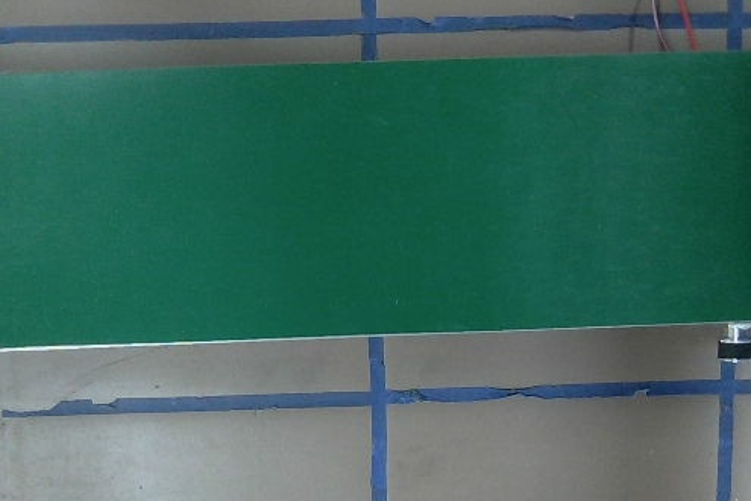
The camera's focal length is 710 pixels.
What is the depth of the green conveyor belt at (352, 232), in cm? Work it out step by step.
Actual span ~ 14.7 cm
Opposite edges: (346, 64), (356, 333)
Span in the image = sqrt((356 - 346)**2 + (333 - 64)**2) = 269 px
Distance from the camera = focal length * actual span / span in the image = 710 * 14.7 / 269 = 38.8 cm
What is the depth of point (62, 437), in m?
0.473
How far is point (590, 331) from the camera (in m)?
0.474
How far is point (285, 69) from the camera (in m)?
0.385
